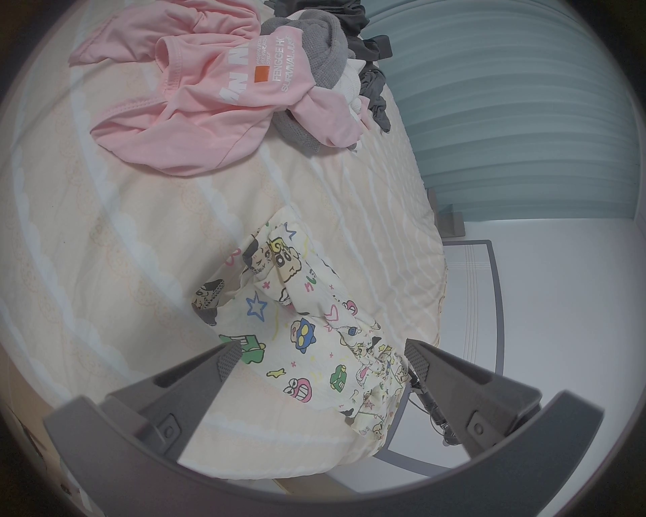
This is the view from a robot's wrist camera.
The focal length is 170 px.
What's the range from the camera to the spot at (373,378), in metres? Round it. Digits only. 0.32
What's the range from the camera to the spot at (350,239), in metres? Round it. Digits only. 0.30
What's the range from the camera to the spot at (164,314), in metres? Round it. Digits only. 0.10
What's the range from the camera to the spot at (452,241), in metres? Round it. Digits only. 1.18
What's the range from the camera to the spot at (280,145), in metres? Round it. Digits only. 0.19
